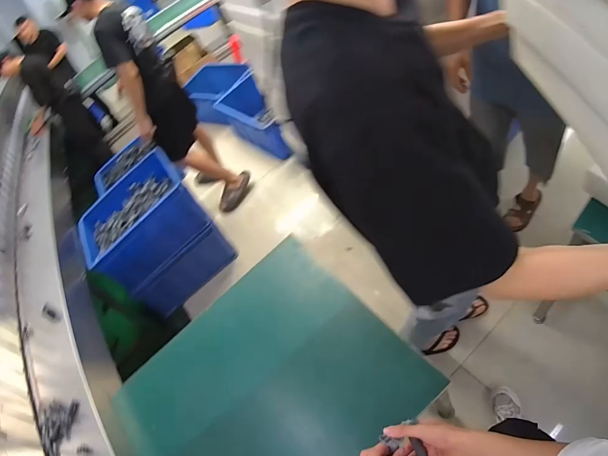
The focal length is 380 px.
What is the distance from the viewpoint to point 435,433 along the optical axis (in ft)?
1.543

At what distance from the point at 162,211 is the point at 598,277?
1.537 meters

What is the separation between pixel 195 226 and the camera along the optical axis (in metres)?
1.669

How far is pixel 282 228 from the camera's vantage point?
1.920 meters

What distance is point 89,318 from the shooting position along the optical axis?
49.24 inches

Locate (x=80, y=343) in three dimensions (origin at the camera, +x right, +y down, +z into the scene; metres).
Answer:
(-0.824, 0.434, 1.172)

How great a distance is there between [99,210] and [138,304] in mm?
493

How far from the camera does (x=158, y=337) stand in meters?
1.900

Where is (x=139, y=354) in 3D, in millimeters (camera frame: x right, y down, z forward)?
(-934, 714, 1907)

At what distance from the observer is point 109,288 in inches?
63.82

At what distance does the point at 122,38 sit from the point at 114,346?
1.516 meters

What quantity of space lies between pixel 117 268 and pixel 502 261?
1.611 m

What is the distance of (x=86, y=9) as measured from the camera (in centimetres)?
126.3

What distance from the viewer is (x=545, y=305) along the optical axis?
1202 mm

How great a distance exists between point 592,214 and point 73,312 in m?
1.734

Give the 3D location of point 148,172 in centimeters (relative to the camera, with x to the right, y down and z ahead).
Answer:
(-78.3, -25.8, 177.1)

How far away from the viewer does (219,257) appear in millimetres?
1854

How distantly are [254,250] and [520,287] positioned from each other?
1.601 m
